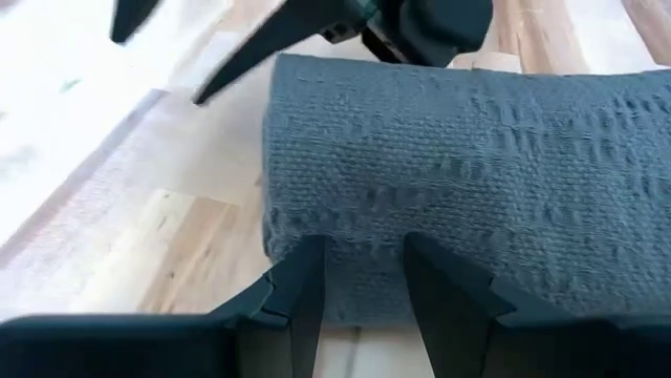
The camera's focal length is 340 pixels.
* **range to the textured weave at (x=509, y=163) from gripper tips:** 5.0 centimetres
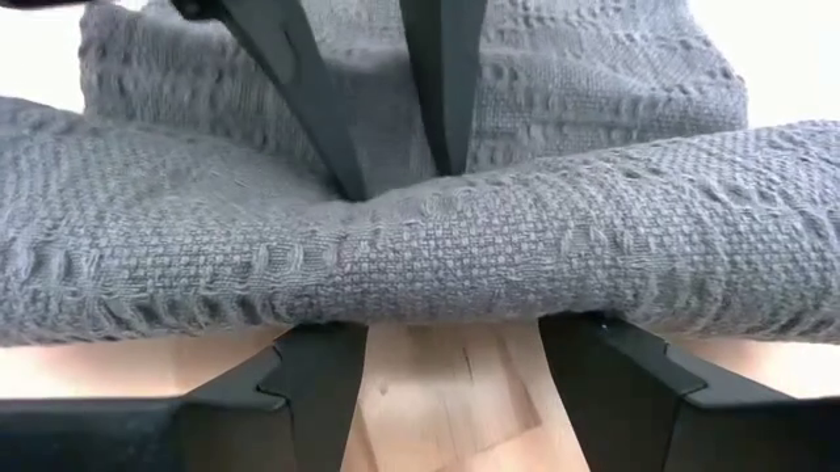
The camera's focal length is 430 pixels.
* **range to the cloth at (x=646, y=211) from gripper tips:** 4.9 centimetres
